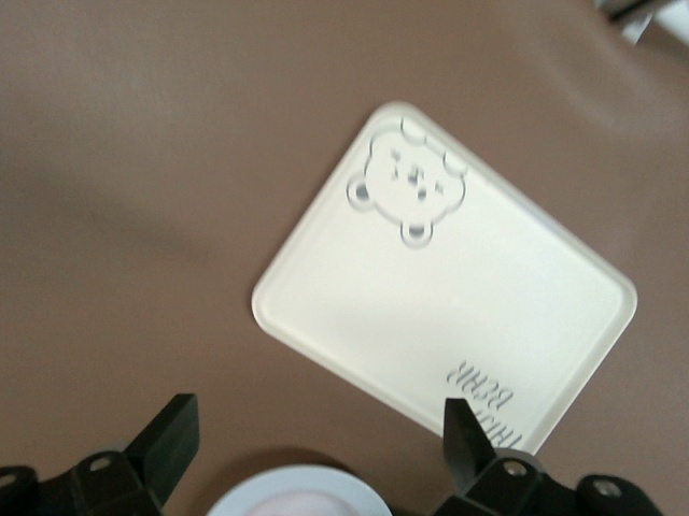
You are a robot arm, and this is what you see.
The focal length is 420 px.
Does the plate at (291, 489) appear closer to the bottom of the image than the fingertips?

Yes

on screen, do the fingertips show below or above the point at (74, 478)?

Above

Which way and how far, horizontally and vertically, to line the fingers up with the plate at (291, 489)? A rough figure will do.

Left: 5 centimeters, down: 20 centimeters

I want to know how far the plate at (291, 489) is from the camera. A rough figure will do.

44 centimeters

